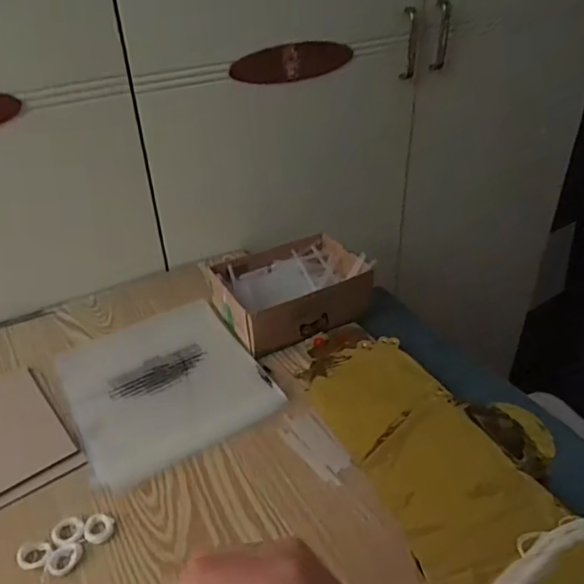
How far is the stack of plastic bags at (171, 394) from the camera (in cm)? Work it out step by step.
Edges: (86, 456), (260, 366)
Physical size: about 23.2 cm
Apparent size = sqrt((260 - 86)^2 + (456 - 366)^2) = 196 px
Focal length: about 550 px
Distance = focal length * physical size / apparent size = 550 * 23.2 / 196 = 65.1 cm
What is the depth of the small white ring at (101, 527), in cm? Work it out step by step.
Edges: (83, 528), (114, 528)
Physical size: about 2.8 cm
Apparent size = 114 - 83 = 31 px
Distance = focal length * physical size / apparent size = 550 * 2.8 / 31 = 49.7 cm
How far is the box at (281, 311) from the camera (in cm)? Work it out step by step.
Edges: (219, 313), (372, 266)
Physical size: about 21.1 cm
Apparent size = sqrt((372 - 219)^2 + (313 - 266)^2) = 160 px
Distance = focal length * physical size / apparent size = 550 * 21.1 / 160 = 72.5 cm
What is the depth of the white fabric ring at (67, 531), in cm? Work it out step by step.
Edges: (50, 535), (83, 526)
Physical size: about 3.1 cm
Apparent size = sqrt((83 - 50)^2 + (535 - 526)^2) = 34 px
Distance = focal length * physical size / apparent size = 550 * 3.1 / 34 = 50.1 cm
